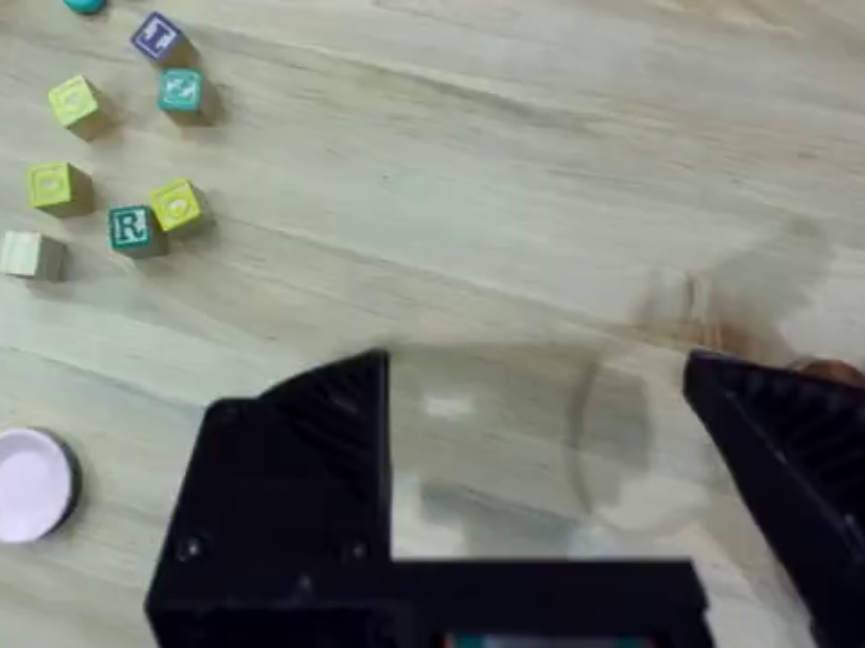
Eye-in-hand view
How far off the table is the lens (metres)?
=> ~0.464 meters
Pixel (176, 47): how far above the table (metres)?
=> ~0.026 meters
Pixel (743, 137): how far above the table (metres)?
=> ~0.000 meters
